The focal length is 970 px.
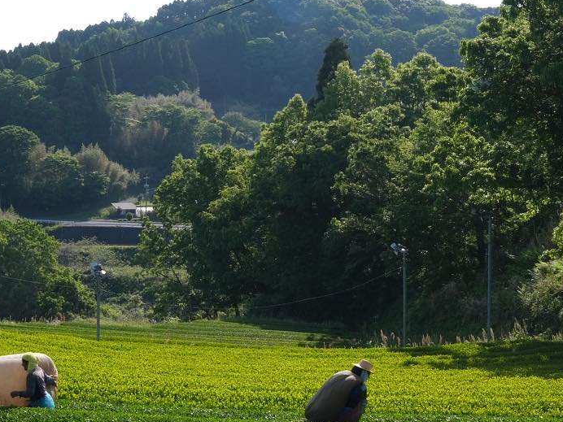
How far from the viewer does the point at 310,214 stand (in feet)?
196

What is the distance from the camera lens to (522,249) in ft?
155

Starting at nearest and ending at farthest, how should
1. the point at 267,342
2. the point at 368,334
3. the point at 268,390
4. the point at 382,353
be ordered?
the point at 268,390 → the point at 382,353 → the point at 267,342 → the point at 368,334

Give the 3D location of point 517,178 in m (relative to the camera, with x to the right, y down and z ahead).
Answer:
(7.75, -1.07, 32.68)

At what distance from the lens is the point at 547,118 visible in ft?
103

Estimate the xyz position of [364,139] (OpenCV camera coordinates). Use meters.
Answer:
(4.76, -4.11, 56.16)

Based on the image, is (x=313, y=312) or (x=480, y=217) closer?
(x=480, y=217)

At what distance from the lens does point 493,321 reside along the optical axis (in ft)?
138

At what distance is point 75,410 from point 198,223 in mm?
50318

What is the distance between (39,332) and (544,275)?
21119 millimetres

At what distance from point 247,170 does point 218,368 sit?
4084cm

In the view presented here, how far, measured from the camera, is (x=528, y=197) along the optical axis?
3316 cm

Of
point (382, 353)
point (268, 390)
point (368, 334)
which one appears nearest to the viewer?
point (268, 390)

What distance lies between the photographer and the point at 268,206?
60.7 metres

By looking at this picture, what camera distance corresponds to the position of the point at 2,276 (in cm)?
6956

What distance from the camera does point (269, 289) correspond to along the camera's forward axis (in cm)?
6244

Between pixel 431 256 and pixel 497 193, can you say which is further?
pixel 431 256

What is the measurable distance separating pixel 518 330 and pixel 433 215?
11.9 metres

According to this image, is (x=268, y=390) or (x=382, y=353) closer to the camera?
(x=268, y=390)

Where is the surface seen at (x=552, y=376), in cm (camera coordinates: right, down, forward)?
(681, 416, 2497)

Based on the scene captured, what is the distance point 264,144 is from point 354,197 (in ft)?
35.2

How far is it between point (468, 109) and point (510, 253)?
56.7ft

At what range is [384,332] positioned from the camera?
4916cm
